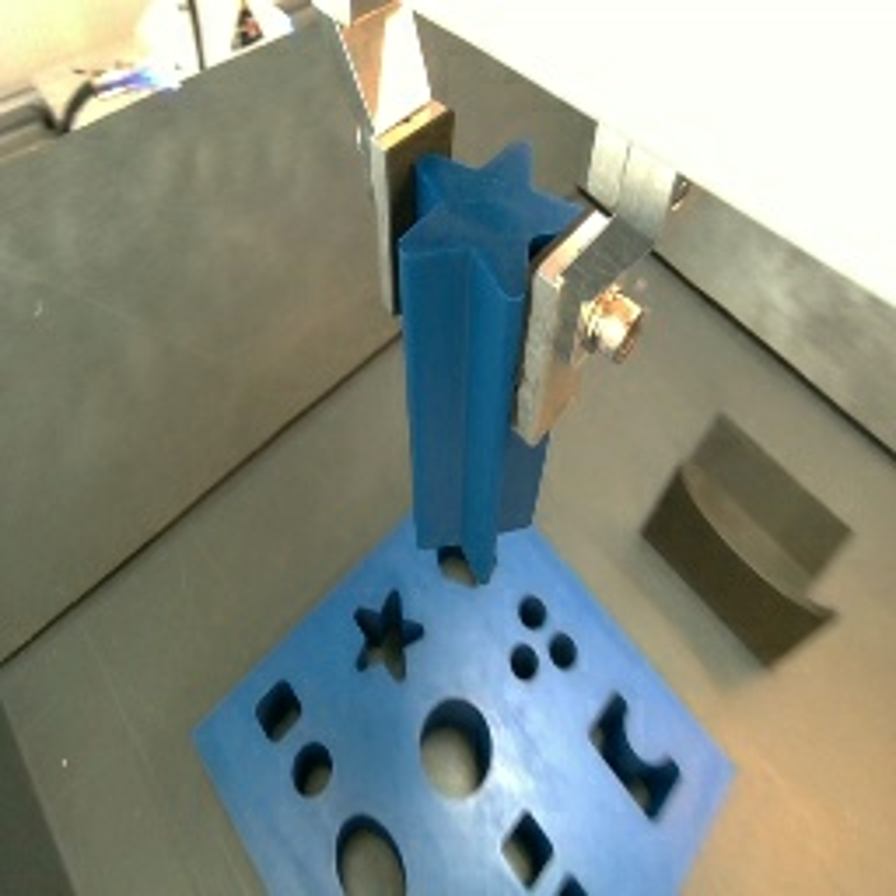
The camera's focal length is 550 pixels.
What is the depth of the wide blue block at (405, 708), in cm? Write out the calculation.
Actual size: about 28.0 cm
Endpoints: (218, 708), (684, 708)
Size in pixels = 684 - 218 = 466 px
Distance = focal length * actual size / size in pixels = 550 * 28.0 / 466 = 33.0 cm
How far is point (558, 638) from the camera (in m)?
0.356
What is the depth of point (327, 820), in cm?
29.6
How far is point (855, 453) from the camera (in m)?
0.498
